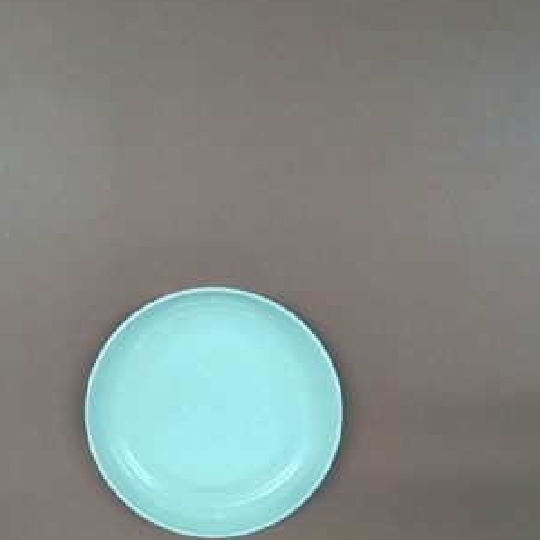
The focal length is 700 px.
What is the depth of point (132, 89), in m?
0.528
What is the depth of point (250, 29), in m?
0.521
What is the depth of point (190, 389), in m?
0.557
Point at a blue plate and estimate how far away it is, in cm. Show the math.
Pixel: (215, 394)
Opposite edges: (85, 412), (342, 412)
Apparent size = 342 - 85 = 257 px
Real size ~ 19.9 cm
Depth = focal length * real size / apparent size = 700 * 19.9 / 257 = 54.2 cm
